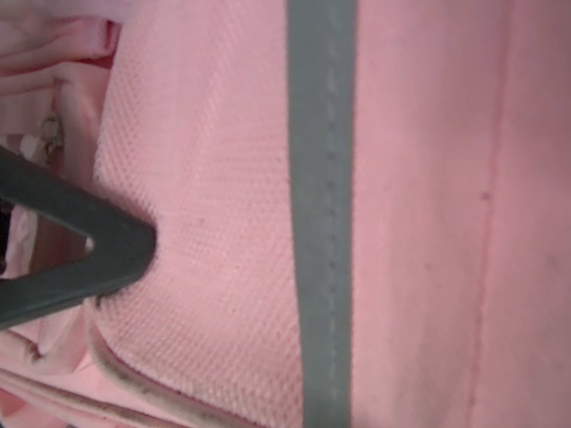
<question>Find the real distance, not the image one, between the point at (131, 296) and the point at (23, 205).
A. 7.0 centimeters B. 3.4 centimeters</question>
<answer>B. 3.4 centimeters</answer>
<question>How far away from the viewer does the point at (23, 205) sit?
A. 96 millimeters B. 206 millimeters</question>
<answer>A. 96 millimeters</answer>
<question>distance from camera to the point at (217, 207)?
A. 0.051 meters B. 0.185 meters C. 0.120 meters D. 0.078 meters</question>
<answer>D. 0.078 meters</answer>
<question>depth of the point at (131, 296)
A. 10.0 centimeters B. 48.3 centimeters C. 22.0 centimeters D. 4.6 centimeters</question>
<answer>A. 10.0 centimeters</answer>
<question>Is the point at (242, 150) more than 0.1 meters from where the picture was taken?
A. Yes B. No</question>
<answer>B. No</answer>
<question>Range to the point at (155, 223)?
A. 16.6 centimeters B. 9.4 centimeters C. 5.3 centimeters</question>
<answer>B. 9.4 centimeters</answer>
